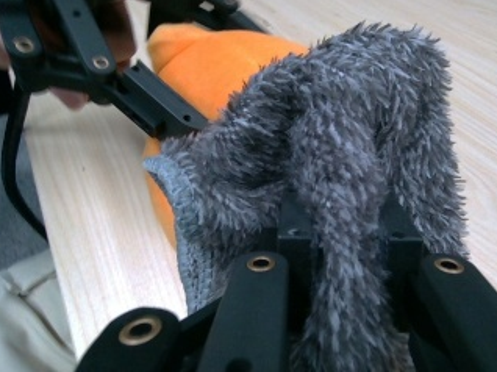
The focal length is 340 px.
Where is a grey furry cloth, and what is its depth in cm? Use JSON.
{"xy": [332, 128], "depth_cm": 8.4}
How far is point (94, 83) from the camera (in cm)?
12.2
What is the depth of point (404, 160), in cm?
9.5
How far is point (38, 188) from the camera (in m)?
0.236
